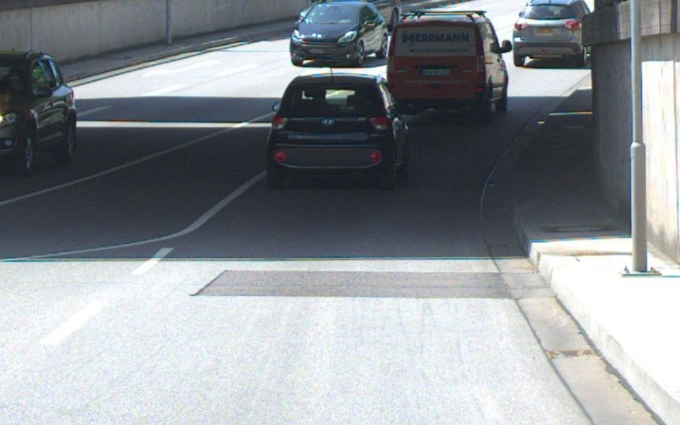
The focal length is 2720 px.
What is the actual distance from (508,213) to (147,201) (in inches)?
176

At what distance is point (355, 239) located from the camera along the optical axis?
27.1 m

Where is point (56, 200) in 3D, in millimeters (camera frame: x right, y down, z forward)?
(-3399, -151, 32624)

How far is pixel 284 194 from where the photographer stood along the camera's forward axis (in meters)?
34.2

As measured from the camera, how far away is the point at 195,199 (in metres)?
32.9

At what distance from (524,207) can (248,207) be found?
128 inches

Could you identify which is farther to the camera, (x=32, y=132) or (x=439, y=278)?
(x=32, y=132)

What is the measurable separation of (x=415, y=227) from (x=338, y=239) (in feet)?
6.25

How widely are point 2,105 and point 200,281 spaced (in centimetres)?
1551

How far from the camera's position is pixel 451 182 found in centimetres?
3623

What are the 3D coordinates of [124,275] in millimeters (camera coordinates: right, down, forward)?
(-1803, 524, 22777)

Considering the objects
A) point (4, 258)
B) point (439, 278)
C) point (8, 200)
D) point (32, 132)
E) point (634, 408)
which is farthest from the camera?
point (32, 132)

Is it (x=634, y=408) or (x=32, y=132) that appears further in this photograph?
(x=32, y=132)

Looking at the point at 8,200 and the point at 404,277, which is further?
the point at 8,200

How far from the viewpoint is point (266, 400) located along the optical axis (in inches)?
565

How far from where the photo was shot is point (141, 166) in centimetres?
3887

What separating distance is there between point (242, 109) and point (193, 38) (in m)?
20.1

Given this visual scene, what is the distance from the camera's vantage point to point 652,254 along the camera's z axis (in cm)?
2326

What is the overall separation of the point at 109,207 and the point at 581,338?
46.3ft

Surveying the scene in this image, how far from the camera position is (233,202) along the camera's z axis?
107 feet

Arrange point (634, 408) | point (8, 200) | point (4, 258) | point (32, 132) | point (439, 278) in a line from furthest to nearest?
point (32, 132), point (8, 200), point (4, 258), point (439, 278), point (634, 408)

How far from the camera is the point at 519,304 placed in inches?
805

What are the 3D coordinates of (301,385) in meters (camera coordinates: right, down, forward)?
(-0.21, 0.95, 14.98)
